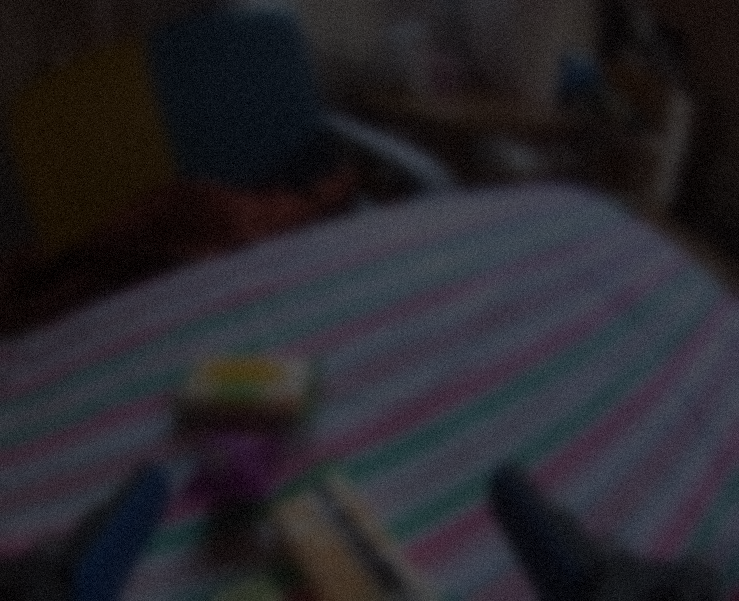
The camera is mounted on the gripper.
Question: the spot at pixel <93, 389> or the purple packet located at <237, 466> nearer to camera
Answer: the purple packet located at <237, 466>

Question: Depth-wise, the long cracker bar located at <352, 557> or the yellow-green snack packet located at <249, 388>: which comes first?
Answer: the long cracker bar

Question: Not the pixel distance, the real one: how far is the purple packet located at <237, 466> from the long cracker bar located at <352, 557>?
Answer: about 7.9 cm

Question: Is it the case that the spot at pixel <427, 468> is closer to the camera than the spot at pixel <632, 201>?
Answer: yes

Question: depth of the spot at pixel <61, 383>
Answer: about 27.2 cm

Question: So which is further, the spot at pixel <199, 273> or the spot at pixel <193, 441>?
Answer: the spot at pixel <199, 273>

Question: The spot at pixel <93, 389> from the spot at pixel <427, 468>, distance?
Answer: about 28.6 cm

